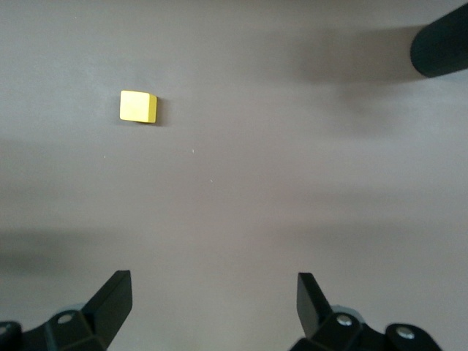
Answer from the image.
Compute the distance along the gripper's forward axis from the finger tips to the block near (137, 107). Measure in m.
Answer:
0.339
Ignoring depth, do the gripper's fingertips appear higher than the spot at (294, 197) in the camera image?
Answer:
no
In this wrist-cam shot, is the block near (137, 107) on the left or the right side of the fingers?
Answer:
left
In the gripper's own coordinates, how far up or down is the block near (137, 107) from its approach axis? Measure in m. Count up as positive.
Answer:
0.139
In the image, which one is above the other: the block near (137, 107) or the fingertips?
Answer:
the block near (137, 107)
